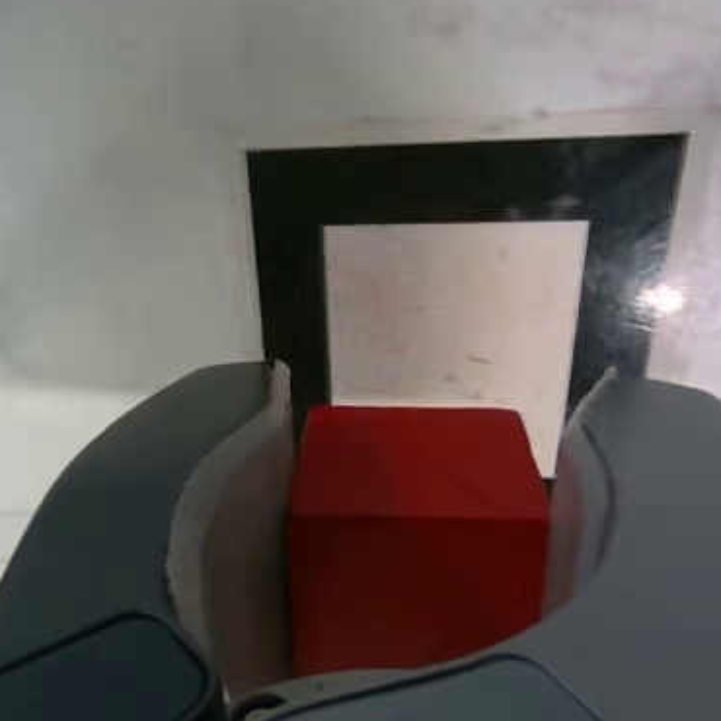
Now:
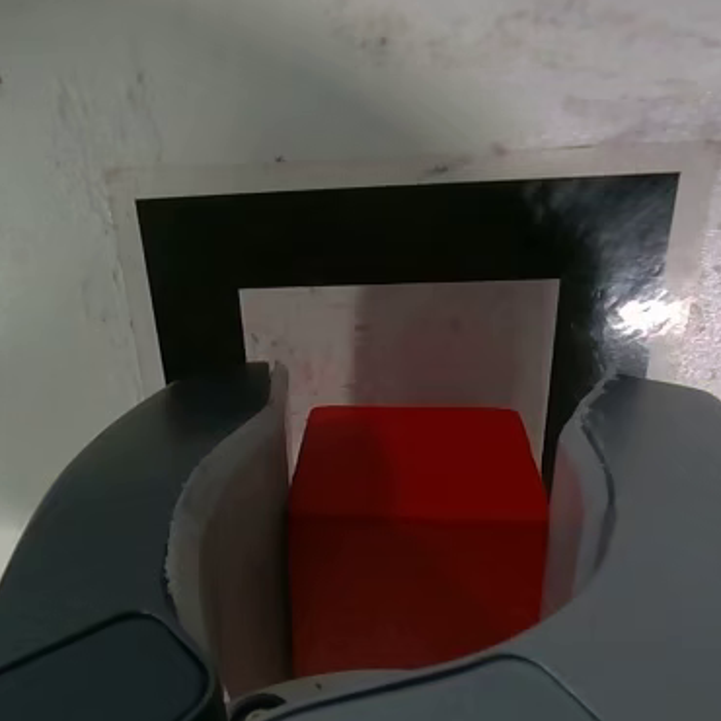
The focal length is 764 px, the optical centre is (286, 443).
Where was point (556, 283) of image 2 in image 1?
[586, 224]
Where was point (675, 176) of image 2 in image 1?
[684, 136]
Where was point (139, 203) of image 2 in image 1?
[249, 154]
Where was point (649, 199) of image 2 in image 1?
[663, 156]
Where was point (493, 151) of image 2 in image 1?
[538, 113]
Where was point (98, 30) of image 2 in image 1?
[224, 12]
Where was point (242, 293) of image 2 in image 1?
[326, 229]
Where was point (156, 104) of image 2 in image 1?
[267, 72]
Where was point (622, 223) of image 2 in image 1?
[640, 175]
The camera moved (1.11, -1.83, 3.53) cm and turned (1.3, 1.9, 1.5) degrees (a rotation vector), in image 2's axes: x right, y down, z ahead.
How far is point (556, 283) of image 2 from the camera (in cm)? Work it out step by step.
Same point in image 1: (586, 224)
Lens distortion: small
Corrected for the turn = (586, 224) rotated by (-1.3, -1.9, -1.5) degrees = (550, 238)
Shift in y = 238 - 283 = -45 px
Pixels from centre = 238 - 443 = -205 px
Depth = (focal length * move down - pixels from centre * move ahead) / shift = (764 * (-1.83) - (-205) * 3.53) / (-45) = (-1398.12 - (-723.65)) / (-45) = -674.47 / (-45) = 15.0 cm
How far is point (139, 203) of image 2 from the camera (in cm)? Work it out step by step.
Same point in image 1: (249, 154)
Lens distortion: small
Corrected for the turn = (249, 154) rotated by (-1.3, -1.9, -1.5) degrees = (217, 174)
Shift in x = 217 - 139 = 78 px
Pixels from centre = 217 - 286 = -69 px
Depth = (focal length * move right - pixels from centre * move ahead) / shift = (764 * 1.11 - (-69) * 3.53) / 78 = (848.04 - (-243.57)) / 78 = 1091.61 / 78 = 14.0 cm
